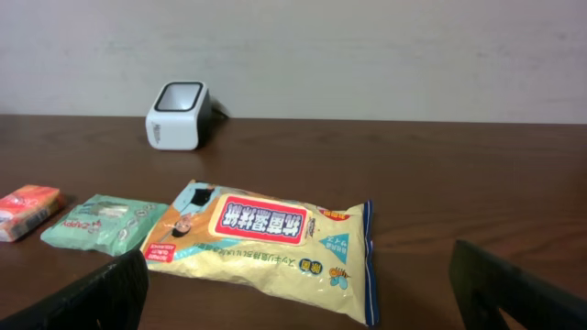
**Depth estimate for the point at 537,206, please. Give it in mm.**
355 mm

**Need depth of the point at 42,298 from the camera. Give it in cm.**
27.0 cm

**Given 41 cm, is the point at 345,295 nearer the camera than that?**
yes

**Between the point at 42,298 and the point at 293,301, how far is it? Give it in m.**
0.229 m

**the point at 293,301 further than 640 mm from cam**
no

